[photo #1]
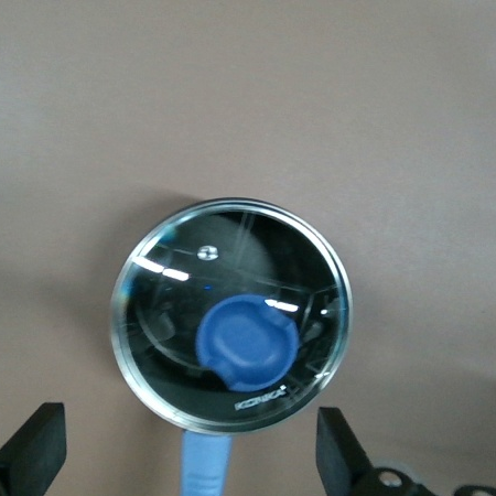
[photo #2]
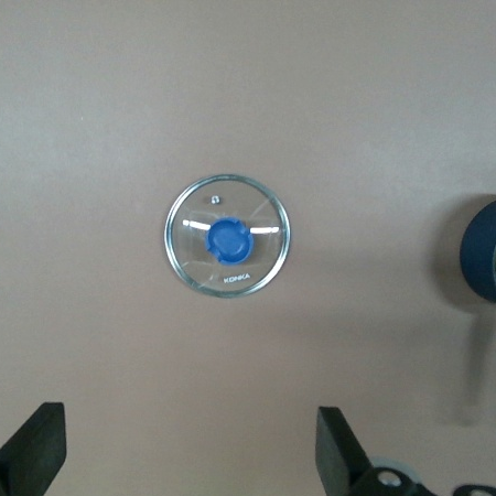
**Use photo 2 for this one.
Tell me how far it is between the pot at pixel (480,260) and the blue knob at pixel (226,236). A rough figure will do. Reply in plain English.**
The straight-line distance between the pot at pixel (480,260) and the blue knob at pixel (226,236) is 34 cm.

